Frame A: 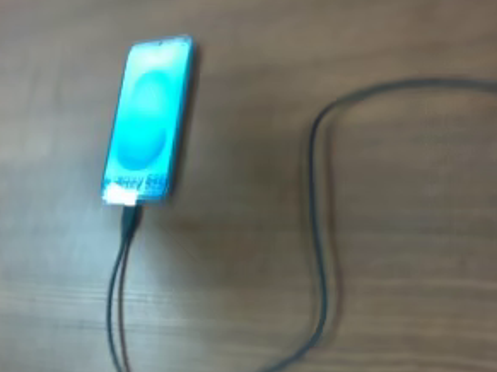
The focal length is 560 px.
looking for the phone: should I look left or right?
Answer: Left
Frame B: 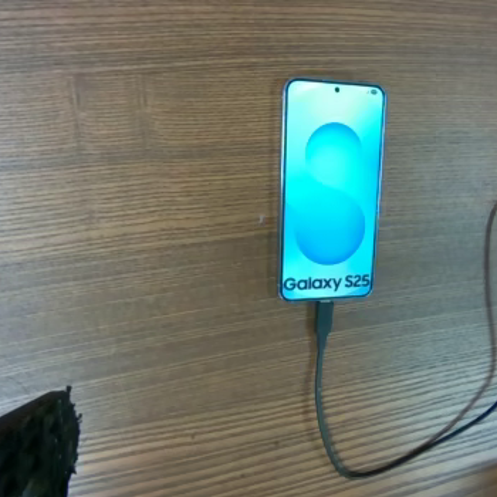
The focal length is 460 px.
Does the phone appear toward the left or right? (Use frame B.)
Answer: Right
